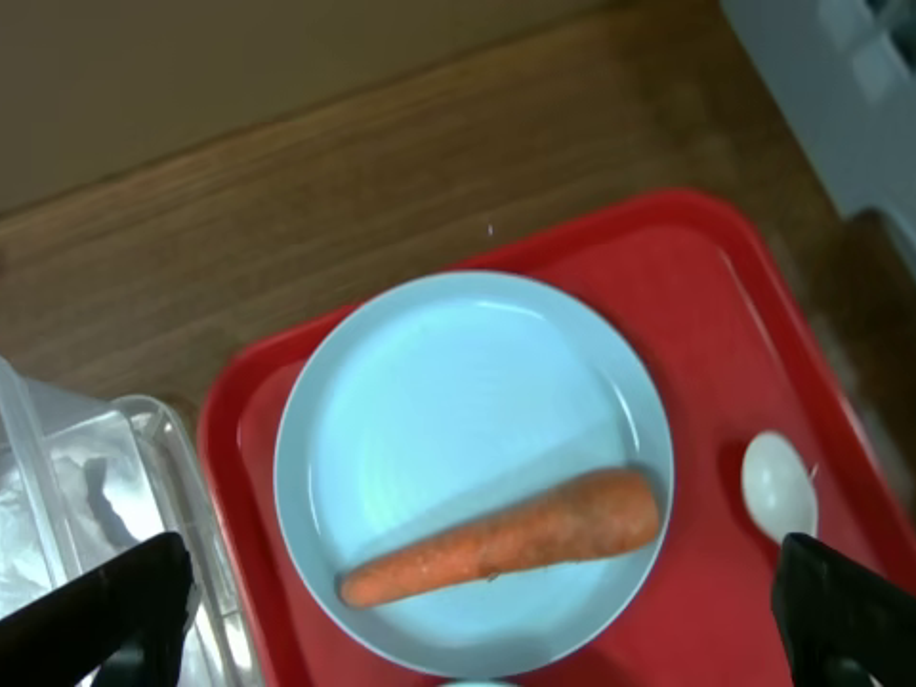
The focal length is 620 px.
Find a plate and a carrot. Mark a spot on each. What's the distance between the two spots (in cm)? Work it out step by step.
Plate: pixel (476, 390), depth ≈ 31.1 cm
Carrot: pixel (586, 521), depth ≈ 26.4 cm
Gap across the image ≈ 7.1 cm
Depth gap = 31.1 - 26.4 = 4.7 cm
Total distance = √(gap across the image² + depth gap²) = √(7.1² + 4.7²) = 8.5 cm
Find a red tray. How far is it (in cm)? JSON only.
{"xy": [663, 258], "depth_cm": 32.9}
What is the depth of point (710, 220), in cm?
32.4
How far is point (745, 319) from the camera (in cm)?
32.1
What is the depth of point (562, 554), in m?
0.27
